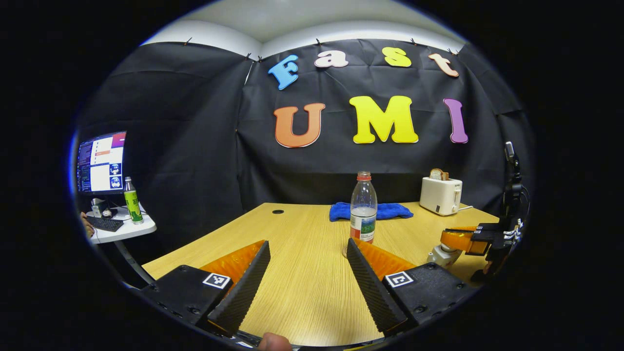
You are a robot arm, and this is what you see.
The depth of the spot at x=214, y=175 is 0.699 m.
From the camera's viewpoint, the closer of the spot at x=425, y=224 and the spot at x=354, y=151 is the spot at x=425, y=224.
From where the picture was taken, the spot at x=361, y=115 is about 0.688 m away.
